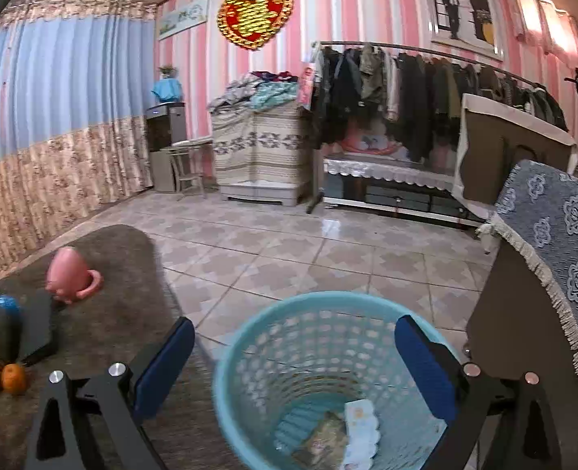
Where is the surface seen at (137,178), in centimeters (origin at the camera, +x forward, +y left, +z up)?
(253.7, 181.0, 69.1)

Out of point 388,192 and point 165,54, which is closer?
point 388,192

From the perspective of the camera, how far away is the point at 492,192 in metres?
1.24

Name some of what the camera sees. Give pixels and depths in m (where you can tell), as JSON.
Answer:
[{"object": "blue patterned cloth", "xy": [555, 262]}, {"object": "light blue mesh basket", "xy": [227, 368]}, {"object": "white printed paper", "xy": [359, 429], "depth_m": 0.306}, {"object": "dark wrapper", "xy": [325, 441], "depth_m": 0.300}]

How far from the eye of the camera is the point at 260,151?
6.197 feet

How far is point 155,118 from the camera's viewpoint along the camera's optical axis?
2306 mm

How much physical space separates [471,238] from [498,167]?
1.953 feet

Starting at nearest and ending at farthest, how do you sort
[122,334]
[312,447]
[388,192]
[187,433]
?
[187,433], [122,334], [312,447], [388,192]

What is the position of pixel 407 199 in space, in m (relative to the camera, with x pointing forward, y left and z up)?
(1.750, -0.900, 0.275)

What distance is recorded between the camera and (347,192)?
1910 millimetres

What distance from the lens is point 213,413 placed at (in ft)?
0.56

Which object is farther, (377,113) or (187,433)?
(377,113)

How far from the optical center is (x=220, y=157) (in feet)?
6.67

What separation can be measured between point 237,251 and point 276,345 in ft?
3.81

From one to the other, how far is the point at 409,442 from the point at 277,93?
6.501 feet

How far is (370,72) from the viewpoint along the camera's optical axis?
4.165ft

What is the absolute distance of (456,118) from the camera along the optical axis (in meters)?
1.25

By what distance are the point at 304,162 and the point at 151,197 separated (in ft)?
5.83
